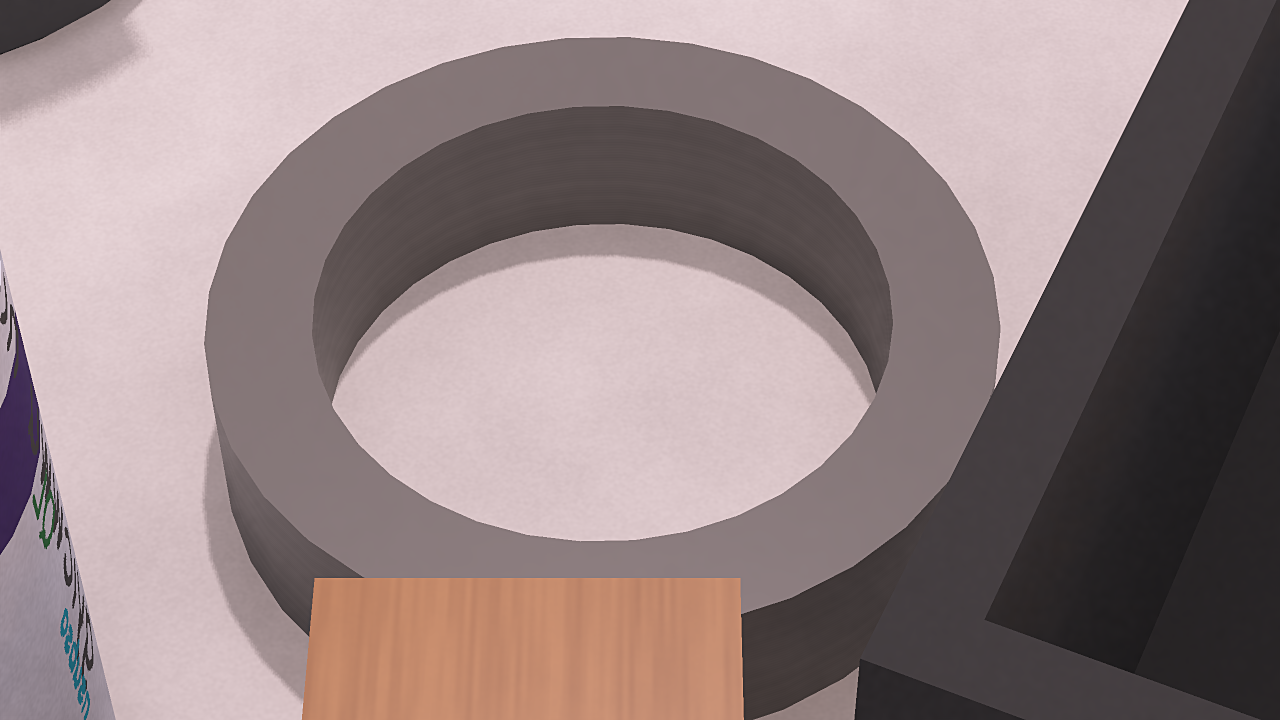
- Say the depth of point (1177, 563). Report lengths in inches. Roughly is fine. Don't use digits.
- fifteen inches
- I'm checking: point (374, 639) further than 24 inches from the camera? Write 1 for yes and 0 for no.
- 0
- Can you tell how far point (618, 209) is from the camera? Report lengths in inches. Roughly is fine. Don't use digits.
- seventeen inches
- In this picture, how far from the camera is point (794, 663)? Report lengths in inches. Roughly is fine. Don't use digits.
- fifteen inches
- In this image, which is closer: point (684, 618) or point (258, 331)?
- point (684, 618)
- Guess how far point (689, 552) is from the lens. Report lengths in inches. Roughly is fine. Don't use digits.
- fourteen inches
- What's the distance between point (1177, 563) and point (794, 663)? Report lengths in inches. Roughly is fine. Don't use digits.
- two inches
